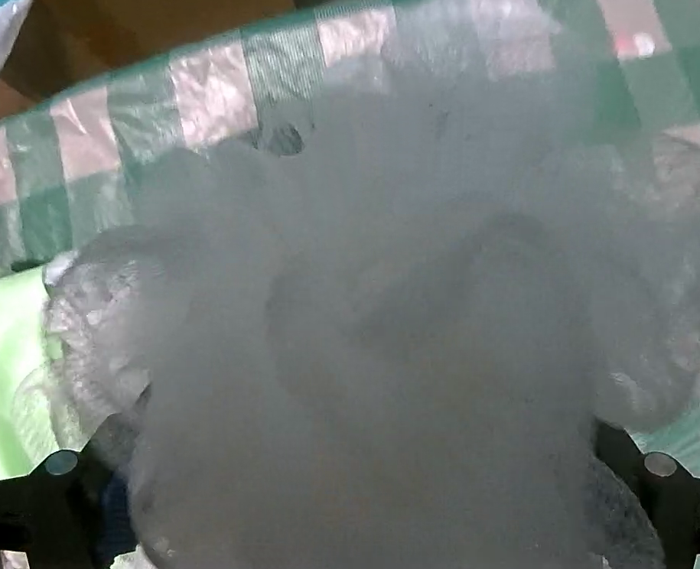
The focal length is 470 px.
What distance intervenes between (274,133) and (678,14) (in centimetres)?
18.5

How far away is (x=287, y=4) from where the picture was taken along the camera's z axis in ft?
1.413

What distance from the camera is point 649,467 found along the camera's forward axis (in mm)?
69

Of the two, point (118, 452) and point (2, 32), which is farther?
point (2, 32)

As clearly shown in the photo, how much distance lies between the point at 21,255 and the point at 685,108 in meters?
0.293

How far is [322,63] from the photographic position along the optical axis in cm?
16.2

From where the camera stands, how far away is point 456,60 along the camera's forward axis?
0.503ft

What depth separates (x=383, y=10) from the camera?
156 mm

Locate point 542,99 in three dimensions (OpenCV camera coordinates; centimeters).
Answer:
(7.0, -6.6, 15.2)

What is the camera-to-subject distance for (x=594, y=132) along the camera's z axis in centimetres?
15.4

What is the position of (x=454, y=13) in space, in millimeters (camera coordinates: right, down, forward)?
(39, -101, 153)

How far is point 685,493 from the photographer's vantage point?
0.200 feet

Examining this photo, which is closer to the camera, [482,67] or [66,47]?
[482,67]

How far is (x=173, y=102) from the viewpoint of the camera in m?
0.165

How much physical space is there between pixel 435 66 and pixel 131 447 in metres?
0.150

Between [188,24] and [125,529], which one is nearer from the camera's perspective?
[125,529]

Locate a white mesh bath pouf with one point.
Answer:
[401, 346]

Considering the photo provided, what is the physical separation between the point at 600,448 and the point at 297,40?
0.163m
